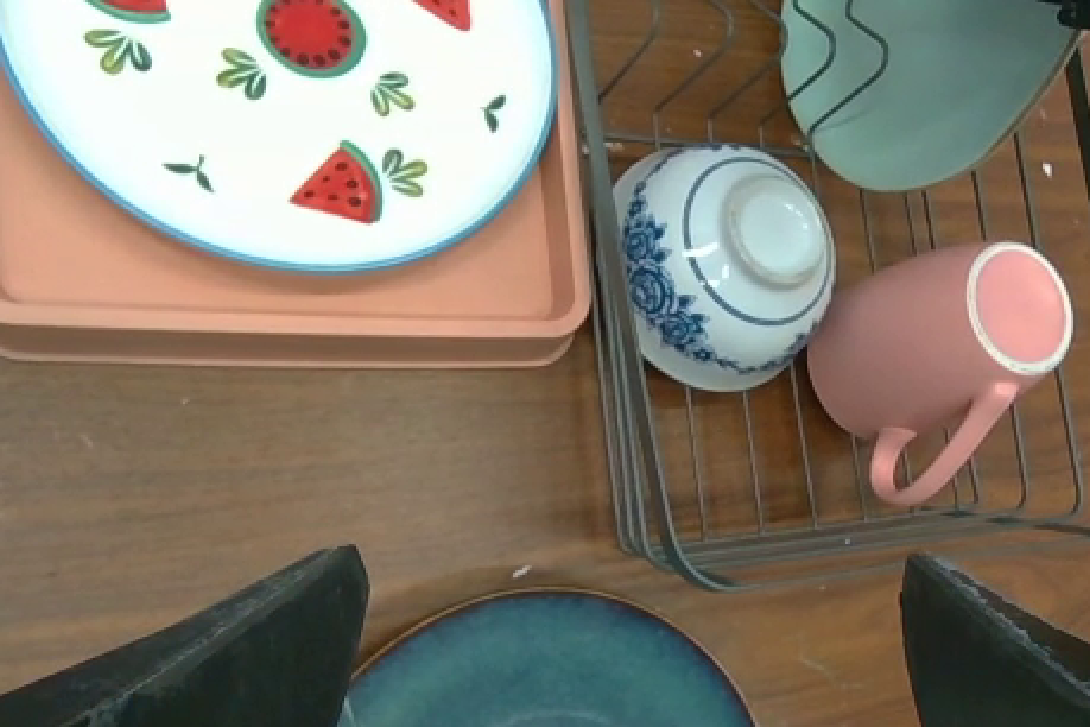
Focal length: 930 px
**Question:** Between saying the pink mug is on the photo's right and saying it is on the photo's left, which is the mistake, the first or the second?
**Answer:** The second.

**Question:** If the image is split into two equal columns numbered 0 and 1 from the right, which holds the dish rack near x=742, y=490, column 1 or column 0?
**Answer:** Column 0.

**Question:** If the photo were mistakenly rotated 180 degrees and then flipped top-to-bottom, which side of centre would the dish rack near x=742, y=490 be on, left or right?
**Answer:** Left.

